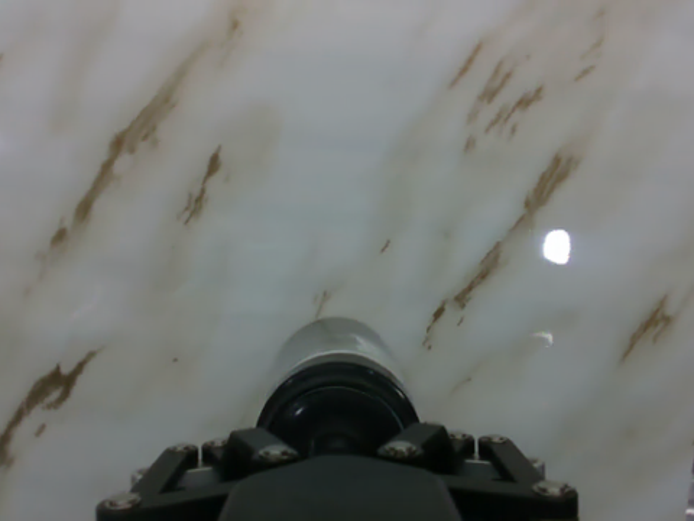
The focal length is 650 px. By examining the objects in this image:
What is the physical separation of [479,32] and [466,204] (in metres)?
0.092

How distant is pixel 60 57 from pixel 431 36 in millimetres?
195

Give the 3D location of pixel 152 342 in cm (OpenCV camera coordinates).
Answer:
(-10.4, 4.4, 35.1)

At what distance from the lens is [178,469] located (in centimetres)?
13.9

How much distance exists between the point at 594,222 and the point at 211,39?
228mm

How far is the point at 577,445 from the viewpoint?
1.197ft

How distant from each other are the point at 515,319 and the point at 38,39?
29.3 cm

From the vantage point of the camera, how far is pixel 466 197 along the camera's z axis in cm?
35.4

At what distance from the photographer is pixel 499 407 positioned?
36.2cm

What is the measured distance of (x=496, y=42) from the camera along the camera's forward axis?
1.147 feet

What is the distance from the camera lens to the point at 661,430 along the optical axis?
14.43 inches

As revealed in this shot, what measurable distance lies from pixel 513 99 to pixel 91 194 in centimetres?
23.1

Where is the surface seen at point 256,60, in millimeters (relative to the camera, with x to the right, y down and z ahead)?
(-48, -106, 345)

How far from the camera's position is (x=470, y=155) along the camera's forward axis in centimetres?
35.3

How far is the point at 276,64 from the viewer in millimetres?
346

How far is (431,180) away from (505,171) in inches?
1.59

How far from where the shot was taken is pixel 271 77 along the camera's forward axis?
1.135 ft

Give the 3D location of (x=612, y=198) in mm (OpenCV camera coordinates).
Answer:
(145, -34, 357)
